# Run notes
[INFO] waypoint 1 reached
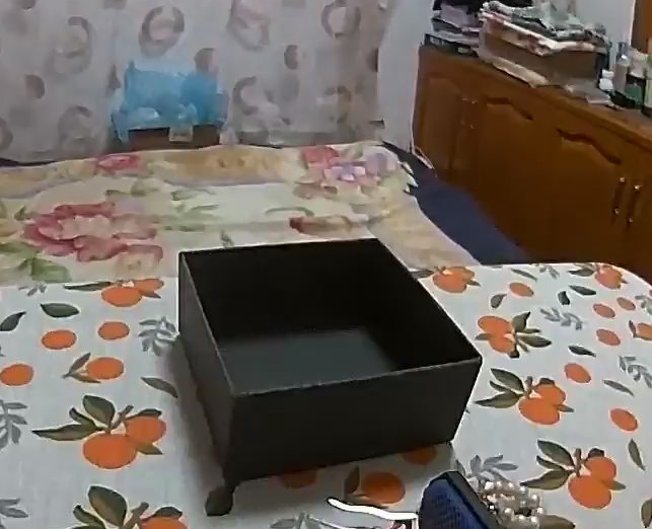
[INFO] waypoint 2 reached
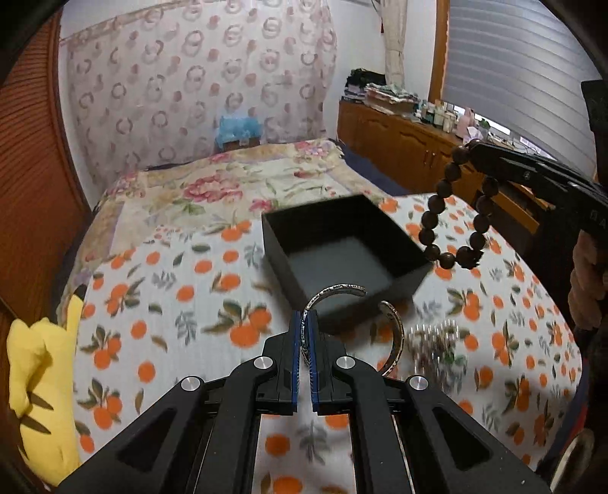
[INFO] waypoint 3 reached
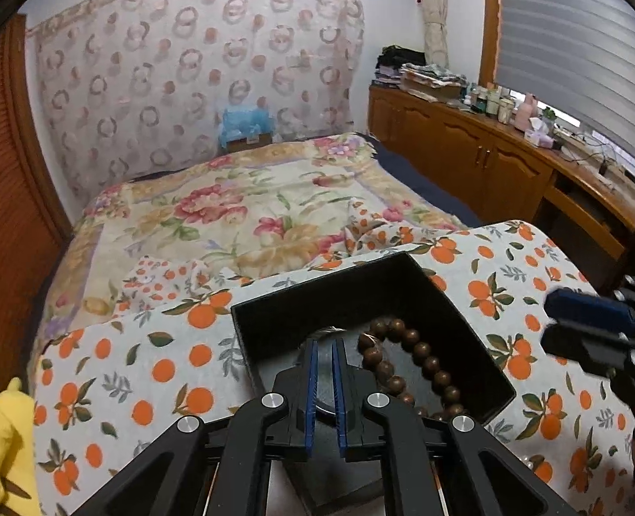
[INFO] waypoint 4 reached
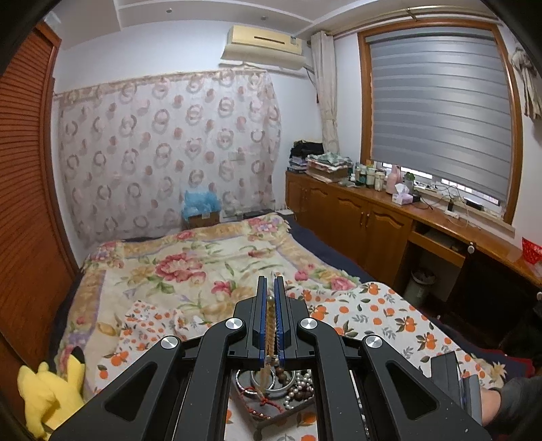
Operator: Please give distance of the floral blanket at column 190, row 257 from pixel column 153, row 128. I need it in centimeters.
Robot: 131 cm
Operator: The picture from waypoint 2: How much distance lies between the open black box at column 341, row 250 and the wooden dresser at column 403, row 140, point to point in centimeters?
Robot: 156 cm
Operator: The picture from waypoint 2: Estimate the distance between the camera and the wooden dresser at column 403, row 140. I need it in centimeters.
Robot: 142 cm
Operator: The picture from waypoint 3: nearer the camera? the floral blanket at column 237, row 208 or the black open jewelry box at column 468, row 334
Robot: The black open jewelry box
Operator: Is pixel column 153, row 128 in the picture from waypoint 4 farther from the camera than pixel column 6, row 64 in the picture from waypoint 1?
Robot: No
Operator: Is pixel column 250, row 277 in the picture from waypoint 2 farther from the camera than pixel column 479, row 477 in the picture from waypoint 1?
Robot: No
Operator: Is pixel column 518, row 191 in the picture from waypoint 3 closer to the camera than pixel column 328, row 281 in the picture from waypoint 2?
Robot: No
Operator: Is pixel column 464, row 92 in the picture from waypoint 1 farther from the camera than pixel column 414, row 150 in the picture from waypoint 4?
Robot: Yes
